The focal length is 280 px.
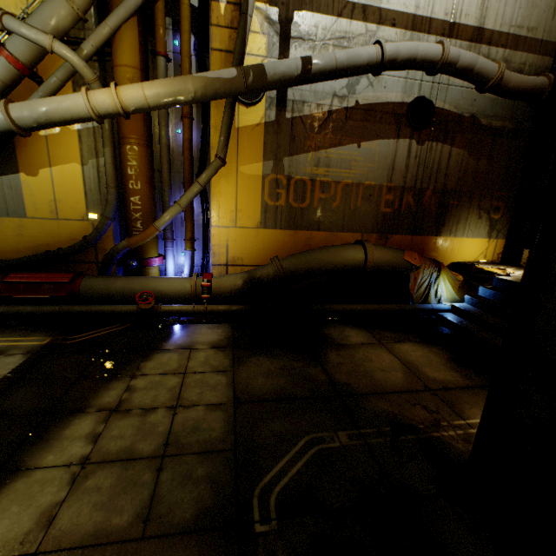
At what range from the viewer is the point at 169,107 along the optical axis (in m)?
5.73

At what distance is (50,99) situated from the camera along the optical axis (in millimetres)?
5230

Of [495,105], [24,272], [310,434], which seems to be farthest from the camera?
[495,105]

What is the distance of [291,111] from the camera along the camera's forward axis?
7.04 m

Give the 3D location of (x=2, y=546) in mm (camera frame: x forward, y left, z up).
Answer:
(2111, 2095, -2035)

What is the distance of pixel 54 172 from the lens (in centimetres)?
654

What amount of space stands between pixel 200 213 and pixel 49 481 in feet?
20.8

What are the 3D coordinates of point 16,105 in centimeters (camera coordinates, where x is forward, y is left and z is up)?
(516, 487, 320)

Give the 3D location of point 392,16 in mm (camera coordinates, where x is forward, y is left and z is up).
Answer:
(6859, -2819, 6463)

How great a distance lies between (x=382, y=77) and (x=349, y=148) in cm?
187

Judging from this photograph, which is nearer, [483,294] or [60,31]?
[60,31]

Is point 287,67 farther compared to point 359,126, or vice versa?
point 359,126

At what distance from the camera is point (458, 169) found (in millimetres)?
8188

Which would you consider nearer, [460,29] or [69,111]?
[69,111]

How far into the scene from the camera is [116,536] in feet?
7.27

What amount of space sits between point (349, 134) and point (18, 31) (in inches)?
280

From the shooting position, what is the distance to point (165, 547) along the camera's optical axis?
2162 millimetres

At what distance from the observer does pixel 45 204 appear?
668cm

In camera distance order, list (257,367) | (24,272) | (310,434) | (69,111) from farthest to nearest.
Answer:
(24,272), (69,111), (257,367), (310,434)

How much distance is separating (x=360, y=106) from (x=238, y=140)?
3344mm

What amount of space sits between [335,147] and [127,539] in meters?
8.13

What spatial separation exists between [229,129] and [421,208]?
5.90m

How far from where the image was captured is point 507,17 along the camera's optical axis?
7.32 m
